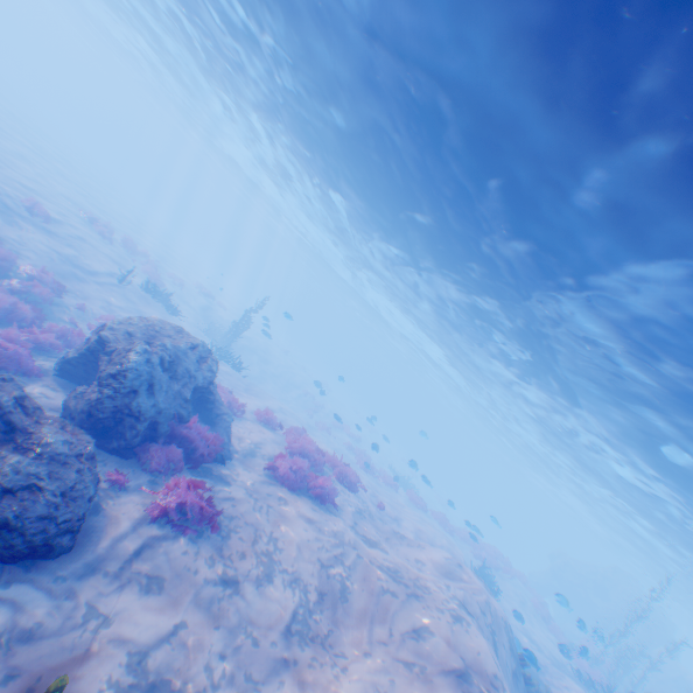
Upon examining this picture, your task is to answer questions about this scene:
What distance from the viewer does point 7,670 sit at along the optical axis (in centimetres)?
415

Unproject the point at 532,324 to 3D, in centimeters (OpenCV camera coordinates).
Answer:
(885, -100, 1759)

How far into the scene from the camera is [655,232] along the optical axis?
878 cm

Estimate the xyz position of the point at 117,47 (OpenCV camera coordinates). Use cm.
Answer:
(-2880, -3760, 4814)

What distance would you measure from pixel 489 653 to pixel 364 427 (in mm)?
44025

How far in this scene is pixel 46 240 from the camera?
17.3 meters

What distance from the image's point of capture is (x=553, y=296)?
564 inches

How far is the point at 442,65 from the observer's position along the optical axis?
9930 mm

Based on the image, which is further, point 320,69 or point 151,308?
point 151,308

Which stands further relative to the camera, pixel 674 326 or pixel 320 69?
pixel 320 69

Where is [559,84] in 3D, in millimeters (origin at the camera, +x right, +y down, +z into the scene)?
(4491, -5503, 7880)

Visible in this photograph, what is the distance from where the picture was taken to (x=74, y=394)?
820 centimetres

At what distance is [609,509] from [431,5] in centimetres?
4264

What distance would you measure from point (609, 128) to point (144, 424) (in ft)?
38.6

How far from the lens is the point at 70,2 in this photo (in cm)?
4942

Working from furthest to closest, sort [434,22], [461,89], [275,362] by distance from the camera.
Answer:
[275,362] > [461,89] > [434,22]

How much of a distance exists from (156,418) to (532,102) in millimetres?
11334

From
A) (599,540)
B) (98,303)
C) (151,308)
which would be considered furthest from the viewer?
(599,540)

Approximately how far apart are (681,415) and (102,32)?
2733 inches

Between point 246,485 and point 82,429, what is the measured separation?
4167 mm

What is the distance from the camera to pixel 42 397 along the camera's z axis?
28.3 feet

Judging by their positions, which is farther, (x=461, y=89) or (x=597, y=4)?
(x=461, y=89)

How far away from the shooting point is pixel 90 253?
65.7ft
